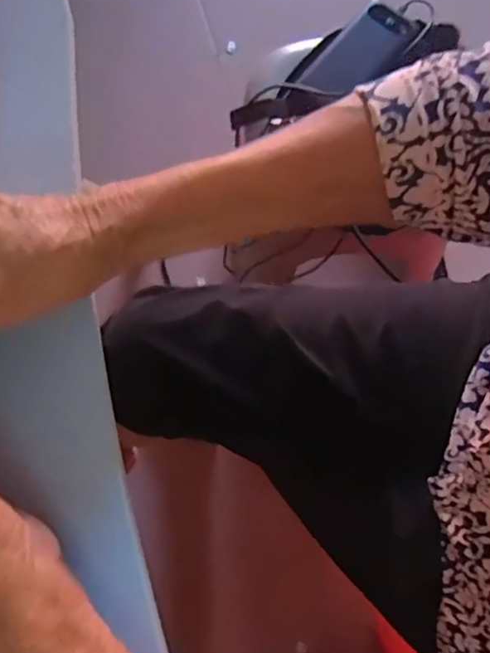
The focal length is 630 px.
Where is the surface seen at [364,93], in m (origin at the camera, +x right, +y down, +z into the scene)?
(0.053, -0.104, 0.287)

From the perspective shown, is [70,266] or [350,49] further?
[350,49]

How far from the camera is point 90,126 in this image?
224.6cm

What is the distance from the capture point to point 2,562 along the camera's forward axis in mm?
224

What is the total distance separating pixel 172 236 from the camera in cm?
28.4

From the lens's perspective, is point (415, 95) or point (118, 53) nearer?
point (415, 95)

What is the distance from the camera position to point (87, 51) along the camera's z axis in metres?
2.047

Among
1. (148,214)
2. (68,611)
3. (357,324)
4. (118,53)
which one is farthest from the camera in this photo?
(118,53)

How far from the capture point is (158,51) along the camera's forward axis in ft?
7.105

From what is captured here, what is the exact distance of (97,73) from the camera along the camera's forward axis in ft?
7.123

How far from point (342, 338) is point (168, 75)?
2.032m

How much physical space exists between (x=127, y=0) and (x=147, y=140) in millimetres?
492

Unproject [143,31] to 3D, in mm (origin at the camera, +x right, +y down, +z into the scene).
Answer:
(-343, -989, 2109)

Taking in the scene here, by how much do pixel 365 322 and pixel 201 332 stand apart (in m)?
0.118

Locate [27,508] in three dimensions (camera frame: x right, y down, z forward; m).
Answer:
(-0.098, 0.082, 0.275)

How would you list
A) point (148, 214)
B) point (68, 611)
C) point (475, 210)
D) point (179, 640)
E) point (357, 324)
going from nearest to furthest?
point (68, 611) < point (148, 214) < point (475, 210) < point (357, 324) < point (179, 640)

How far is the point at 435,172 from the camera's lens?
0.290m

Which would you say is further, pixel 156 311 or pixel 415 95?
pixel 156 311

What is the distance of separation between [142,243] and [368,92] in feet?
0.398

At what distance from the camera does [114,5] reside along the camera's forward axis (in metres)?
2.016

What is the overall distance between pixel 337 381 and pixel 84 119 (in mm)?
2040

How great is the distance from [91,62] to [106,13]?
163 mm

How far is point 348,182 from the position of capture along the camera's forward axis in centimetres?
29.7
